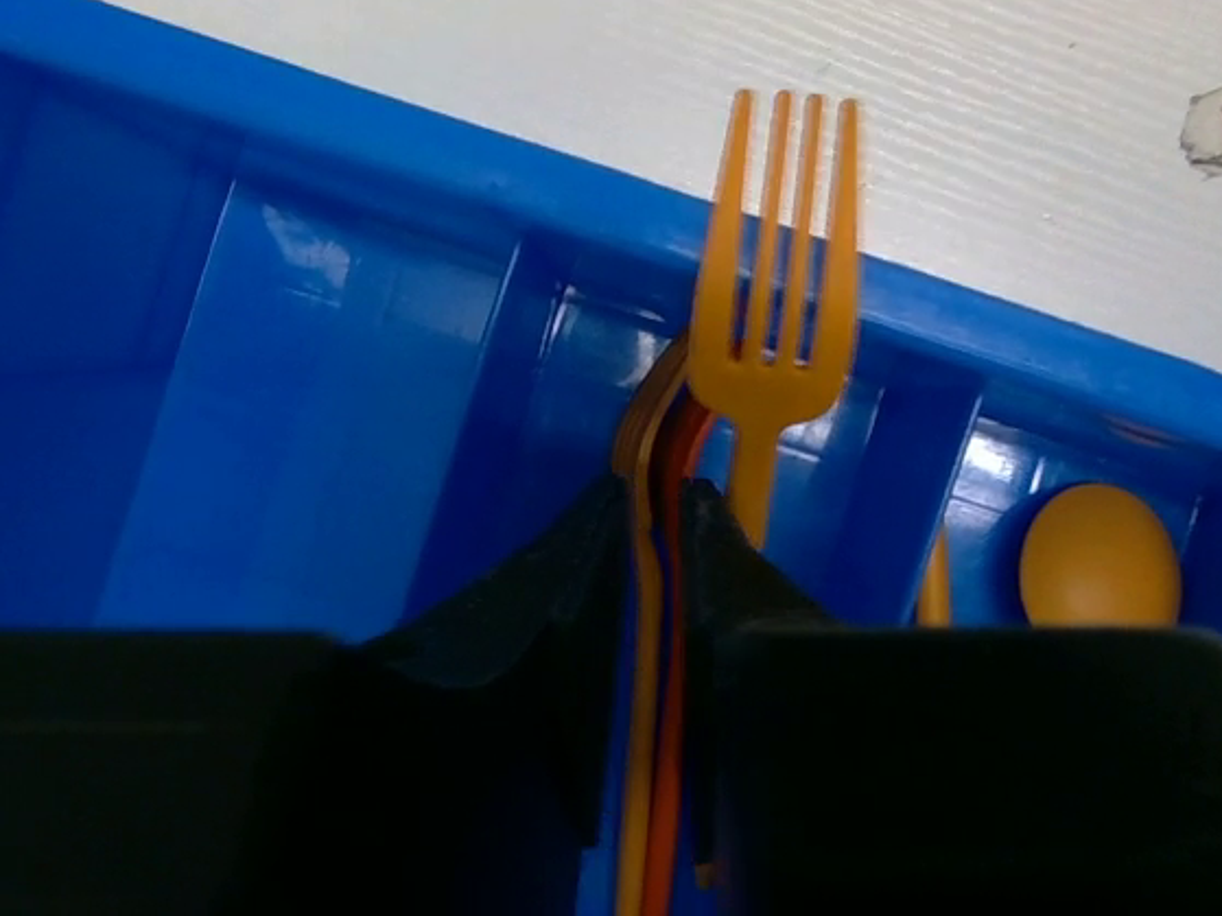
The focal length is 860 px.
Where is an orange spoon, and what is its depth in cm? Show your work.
Position in the image: (1102, 556)
Opposite edges: (1019, 555), (1175, 555)
Apparent size = 1175 - 1019 = 156 px
Physical size ≈ 3.6 cm
Distance = focal length * physical size / apparent size = 860 * 3.6 / 156 = 19.8 cm
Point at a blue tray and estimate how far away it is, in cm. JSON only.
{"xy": [263, 108], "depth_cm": 12.1}
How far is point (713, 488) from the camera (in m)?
0.135
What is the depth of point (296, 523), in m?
0.201
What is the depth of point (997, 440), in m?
0.203
